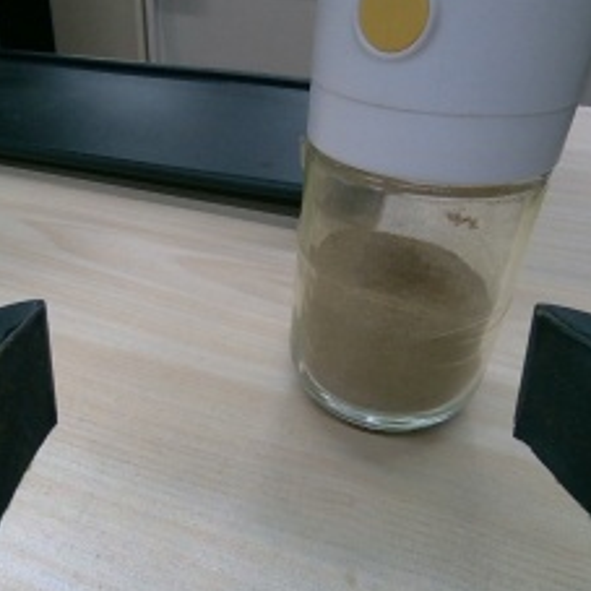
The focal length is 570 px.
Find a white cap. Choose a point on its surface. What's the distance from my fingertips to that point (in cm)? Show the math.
Where the fingertips would meet: at (275, 322), depth ≈ 11.2 cm
White cap: at (451, 61), depth ≈ 10.5 cm
Forward = object depth - fingertip depth = 10.5 - 11.2 = -0.7 cm
Right of the fingertips ≈ 3.3 cm
Down from the fingertips ≈ -4.9 cm
Total distance = sqrt(forward^2 + right^2 + down^2) = sqrt((-0.7)^2 + 3.3^2 + (-4.9)^2) = 5.9 cm
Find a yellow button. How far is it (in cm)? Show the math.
Location: (394, 6)
Opposite edges: (360, 15), (428, 15)
Size in the image = 428 - 360 = 68 px
True size ≈ 1.3 cm
Distance from the camera = focal length * true size / size in the image = 570 * 1.3 / 68 = 10.9 cm
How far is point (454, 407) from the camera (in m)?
0.165
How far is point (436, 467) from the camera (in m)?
0.159
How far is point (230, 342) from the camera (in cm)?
20.5
